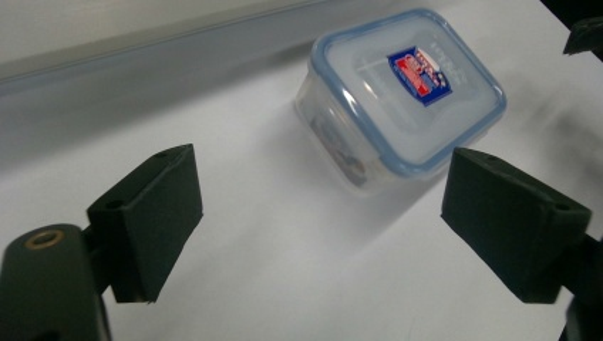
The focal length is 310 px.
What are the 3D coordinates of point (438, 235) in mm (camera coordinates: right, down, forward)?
(90, 43, 200)

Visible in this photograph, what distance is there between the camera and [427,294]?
17.9 cm

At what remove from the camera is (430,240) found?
7.70 inches

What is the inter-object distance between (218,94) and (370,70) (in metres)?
0.09

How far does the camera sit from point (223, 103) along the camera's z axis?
0.602ft

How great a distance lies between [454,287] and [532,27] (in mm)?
378

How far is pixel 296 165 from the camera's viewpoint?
0.18 metres

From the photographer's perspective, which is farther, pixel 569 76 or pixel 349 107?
pixel 569 76

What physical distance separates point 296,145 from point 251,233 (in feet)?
0.20

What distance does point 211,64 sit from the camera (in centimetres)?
19.1

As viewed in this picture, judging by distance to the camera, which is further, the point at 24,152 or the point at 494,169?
the point at 24,152

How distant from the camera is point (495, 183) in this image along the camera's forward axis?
0.254ft

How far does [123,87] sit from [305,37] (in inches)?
5.17

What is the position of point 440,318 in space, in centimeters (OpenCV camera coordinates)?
(8.0, 8.6, 17.6)

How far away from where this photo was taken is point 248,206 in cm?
16.3

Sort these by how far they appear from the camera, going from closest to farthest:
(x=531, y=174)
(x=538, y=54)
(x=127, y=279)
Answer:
(x=127, y=279), (x=531, y=174), (x=538, y=54)

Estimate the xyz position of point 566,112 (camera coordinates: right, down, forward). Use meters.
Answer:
(0.284, -0.061, 0.326)

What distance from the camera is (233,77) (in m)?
0.19

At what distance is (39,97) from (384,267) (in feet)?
0.65

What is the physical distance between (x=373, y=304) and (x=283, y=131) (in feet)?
0.36

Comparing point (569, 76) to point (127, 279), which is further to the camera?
point (569, 76)

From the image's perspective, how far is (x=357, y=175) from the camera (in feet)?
0.58

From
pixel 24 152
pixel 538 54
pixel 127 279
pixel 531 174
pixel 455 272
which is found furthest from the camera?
pixel 538 54
